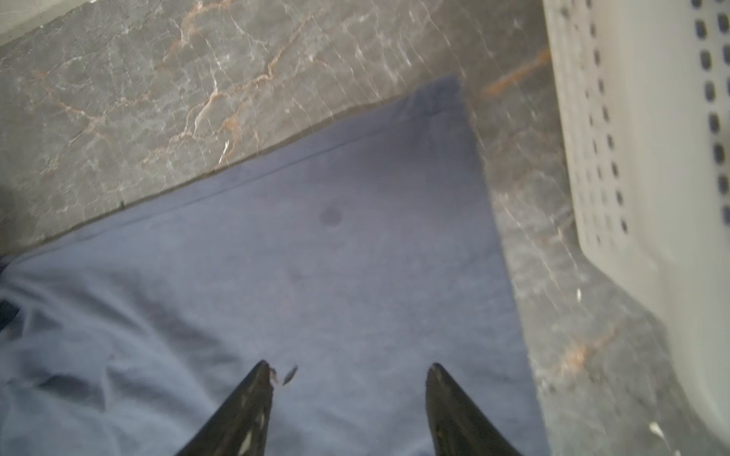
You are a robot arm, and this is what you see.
- the cloth at (325,260) offset from gripper (L/R): 1.8 cm left
